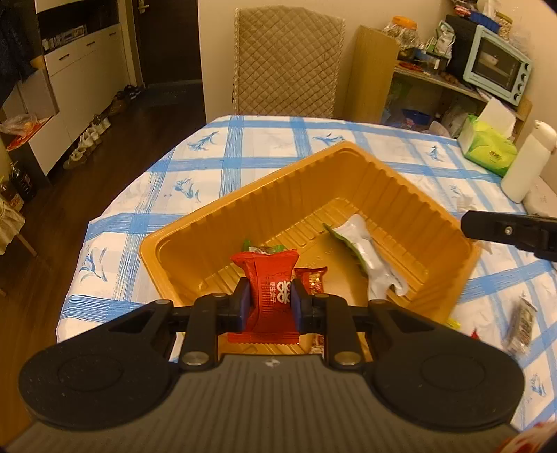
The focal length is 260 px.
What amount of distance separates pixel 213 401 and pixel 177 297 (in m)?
0.138

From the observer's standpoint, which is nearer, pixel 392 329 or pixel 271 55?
pixel 392 329

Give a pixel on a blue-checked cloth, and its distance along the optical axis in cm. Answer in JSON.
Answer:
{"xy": [265, 153], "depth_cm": 39.2}

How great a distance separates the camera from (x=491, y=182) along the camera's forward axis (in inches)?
15.90

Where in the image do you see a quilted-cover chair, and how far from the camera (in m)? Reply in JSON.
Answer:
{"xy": [287, 59], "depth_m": 0.879}

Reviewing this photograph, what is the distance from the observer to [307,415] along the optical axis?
42mm

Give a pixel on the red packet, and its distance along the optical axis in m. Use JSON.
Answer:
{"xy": [270, 279], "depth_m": 0.149}

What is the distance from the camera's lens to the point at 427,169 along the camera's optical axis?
40.1cm

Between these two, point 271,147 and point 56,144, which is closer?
point 271,147

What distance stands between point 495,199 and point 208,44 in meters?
1.231

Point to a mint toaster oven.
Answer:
(496, 66)

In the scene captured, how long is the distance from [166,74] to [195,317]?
10.136 ft

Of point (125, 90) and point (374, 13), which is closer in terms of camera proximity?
point (374, 13)

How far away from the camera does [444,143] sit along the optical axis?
1.564 ft

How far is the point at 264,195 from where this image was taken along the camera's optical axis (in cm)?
25.5

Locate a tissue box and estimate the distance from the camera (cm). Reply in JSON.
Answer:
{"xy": [487, 148], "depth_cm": 40.1}

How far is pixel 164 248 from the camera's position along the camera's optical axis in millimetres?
206

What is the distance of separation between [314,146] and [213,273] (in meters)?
0.270

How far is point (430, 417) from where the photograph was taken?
1.36 inches

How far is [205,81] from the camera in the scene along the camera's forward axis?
3.707 feet

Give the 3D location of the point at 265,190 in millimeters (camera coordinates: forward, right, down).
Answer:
(252, -7, -29)

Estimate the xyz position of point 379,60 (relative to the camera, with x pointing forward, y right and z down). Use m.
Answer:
(0.789, 0.408, -0.607)
